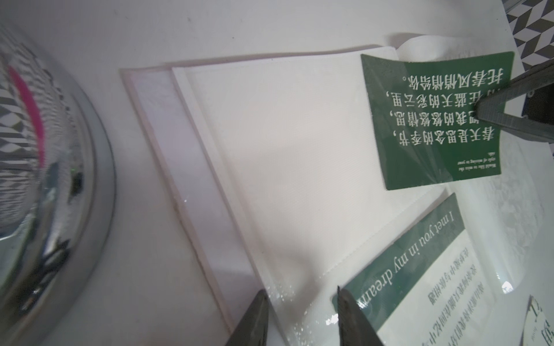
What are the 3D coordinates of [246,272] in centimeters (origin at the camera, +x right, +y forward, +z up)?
(-2.0, 10.9, -5.0)

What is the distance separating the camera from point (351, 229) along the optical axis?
131 millimetres

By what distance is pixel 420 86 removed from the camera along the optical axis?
0.581 feet

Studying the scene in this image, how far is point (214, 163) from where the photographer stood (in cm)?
10.4

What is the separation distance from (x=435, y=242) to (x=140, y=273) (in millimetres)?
213

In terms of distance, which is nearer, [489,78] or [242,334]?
[242,334]

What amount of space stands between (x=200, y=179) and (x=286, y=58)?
9.7 cm

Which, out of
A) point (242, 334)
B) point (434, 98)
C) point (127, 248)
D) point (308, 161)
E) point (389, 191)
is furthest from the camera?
point (434, 98)

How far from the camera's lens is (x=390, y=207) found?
0.151 m

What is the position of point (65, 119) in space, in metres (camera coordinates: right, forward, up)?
(-0.089, 0.080, 0.022)

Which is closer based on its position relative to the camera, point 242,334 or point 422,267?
point 242,334

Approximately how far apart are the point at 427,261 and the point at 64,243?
22.2cm

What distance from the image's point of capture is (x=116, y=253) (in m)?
0.087

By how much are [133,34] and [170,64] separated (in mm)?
24

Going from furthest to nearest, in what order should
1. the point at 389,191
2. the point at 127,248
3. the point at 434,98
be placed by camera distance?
the point at 434,98
the point at 389,191
the point at 127,248

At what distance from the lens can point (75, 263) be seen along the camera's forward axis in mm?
75

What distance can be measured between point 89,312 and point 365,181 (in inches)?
6.49

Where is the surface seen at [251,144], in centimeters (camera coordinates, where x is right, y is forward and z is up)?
(-1.7, 11.2, 1.7)

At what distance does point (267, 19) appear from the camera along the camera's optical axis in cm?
13.7

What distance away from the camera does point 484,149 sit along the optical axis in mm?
183

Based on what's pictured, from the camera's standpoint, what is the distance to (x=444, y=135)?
0.185 meters

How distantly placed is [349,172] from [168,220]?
4.56 inches

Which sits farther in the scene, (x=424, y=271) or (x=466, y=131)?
(x=466, y=131)
